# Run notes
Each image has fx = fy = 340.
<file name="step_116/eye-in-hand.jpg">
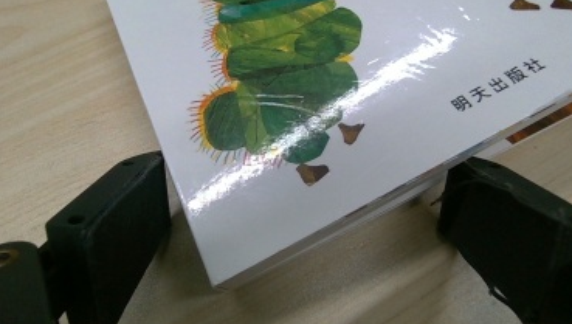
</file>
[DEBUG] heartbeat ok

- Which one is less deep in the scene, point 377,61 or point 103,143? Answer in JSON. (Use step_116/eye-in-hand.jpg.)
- {"estimate": "point 377,61"}
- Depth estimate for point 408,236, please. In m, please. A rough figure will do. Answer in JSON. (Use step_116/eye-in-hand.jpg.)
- {"estimate_m": 0.10}
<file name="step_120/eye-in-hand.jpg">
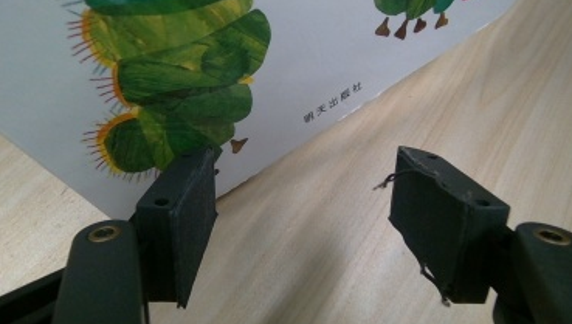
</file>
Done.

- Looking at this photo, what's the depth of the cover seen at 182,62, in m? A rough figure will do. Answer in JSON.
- {"estimate_m": 0.08}
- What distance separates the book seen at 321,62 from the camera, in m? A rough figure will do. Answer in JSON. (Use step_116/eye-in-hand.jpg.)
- {"estimate_m": 0.08}
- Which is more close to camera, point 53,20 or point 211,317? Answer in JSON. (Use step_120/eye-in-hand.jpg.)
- {"estimate": "point 53,20"}
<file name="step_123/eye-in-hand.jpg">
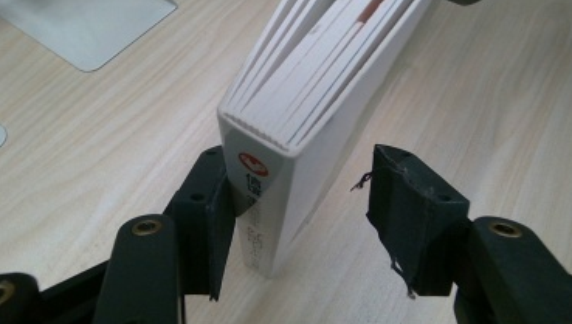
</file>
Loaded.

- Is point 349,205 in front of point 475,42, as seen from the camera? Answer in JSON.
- {"estimate": true}
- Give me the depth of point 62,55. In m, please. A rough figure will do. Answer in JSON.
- {"estimate_m": 0.22}
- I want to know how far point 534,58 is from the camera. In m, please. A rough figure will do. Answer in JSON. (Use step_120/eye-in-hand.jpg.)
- {"estimate_m": 0.20}
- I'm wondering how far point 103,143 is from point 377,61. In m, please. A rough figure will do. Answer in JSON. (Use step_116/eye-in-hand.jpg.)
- {"estimate_m": 0.09}
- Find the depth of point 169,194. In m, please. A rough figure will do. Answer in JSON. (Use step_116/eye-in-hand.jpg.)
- {"estimate_m": 0.09}
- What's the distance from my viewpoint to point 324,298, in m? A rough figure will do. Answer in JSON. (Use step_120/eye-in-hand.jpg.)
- {"estimate_m": 0.12}
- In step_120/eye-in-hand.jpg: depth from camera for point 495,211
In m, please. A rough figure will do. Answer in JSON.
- {"estimate_m": 0.07}
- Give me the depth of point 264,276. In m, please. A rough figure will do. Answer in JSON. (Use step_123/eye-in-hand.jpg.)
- {"estimate_m": 0.17}
